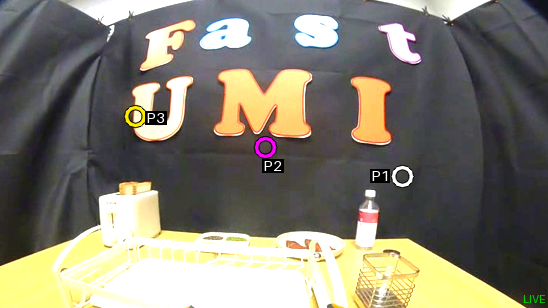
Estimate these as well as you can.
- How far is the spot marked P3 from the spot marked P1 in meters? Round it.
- about 1.08 metres
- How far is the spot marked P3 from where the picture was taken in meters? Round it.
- about 0.93 metres
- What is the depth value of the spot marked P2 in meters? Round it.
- about 0.87 metres
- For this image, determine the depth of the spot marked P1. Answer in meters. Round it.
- about 0.83 metres
